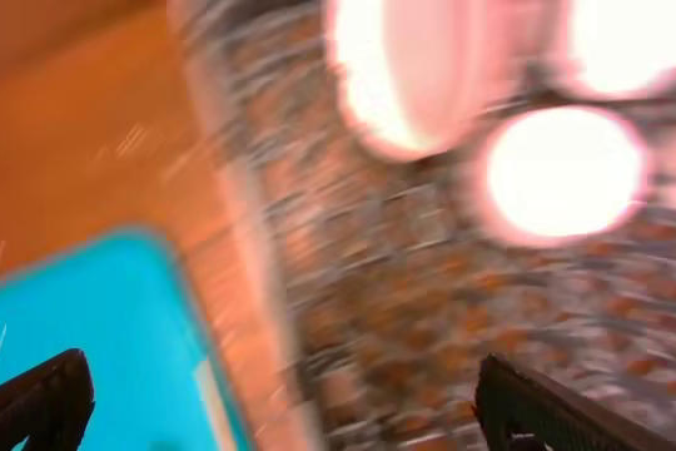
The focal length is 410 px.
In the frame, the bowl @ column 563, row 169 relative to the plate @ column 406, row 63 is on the right.
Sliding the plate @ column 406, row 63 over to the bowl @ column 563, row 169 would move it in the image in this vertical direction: down.
